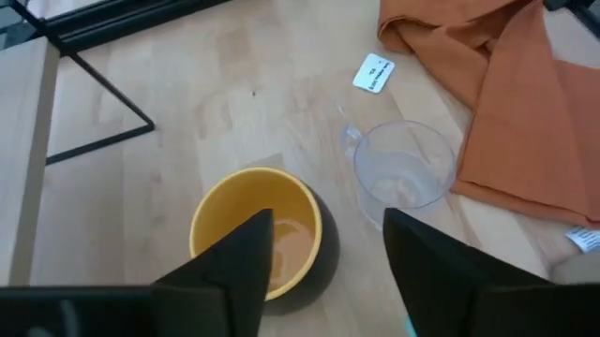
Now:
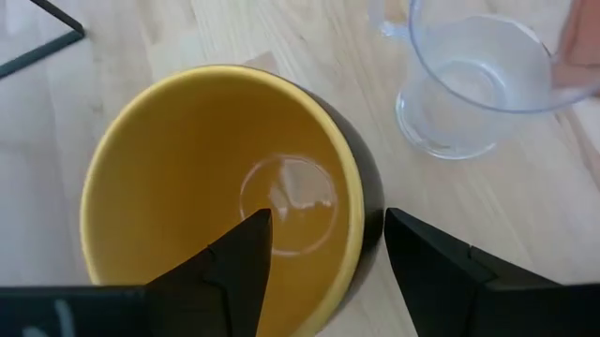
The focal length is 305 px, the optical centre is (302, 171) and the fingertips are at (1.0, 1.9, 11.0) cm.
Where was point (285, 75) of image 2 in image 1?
[290, 170]
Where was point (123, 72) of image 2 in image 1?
[177, 156]
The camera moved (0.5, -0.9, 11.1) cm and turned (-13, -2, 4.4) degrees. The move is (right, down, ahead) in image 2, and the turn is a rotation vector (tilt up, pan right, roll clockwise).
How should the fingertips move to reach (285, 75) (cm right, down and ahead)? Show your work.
Match in image 1: (290, 170)
Lens distortion: small
With the camera's turn undone = (290, 170) rotated by (13, 2, -4.4) degrees = (298, 100)
Disparity in y = 100 - 75 = 25 px
Pixels from centre = 100 - 171 = -71 px
Depth = (focal length · move down - pixels from centre · move ahead) / disparity = (305 · (-0.9) - (-71) · 11.1) / 25 = (-274.5 - (-788.1)) / 25 = 513.6 / 25 = 20.5 cm
Right of the camera = (x - centre x) · depth / focal length = (285 - 302) · 20.5 / 305 = -1.1 cm
Down from the camera = (y - centre y) · depth / focal length = (75 - 171) · 20.5 / 305 = -6.5 cm
From the fingertips = (right, down, depth) - fingertips = (-1.1, -6.5, 20.5) - (1.0, 1.9, 11.0) = (-2.1, -8.4, 9.5) cm
Between the fingers? no
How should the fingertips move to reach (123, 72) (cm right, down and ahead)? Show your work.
Match in image 1: (177, 156)
Lens distortion: small
With the camera's turn undone = (177, 156) rotated by (13, 2, -4.4) degrees = (182, 95)
Disparity in x = 182 - 123 = 59 px
Pixels from centre = 182 - 302 = -120 px
Depth = (focal length · move right - pixels from centre · move ahead) / disparity = (305 · 0.5 - (-120) · 11.1) / 59 = (152.5 - (-1332)) / 59 = 1484.5 / 59 = 25.2 cm
Right of the camera ≈ -15.1 cm
Down from the camera ≈ -8.3 cm
From the fingertips = (right, down, depth) - fingertips = (-15.1, -8.3, 25.2) - (1.0, 1.9, 11.0) = (-16.1, -10.2, 14.2) cm
Between the fingers? no
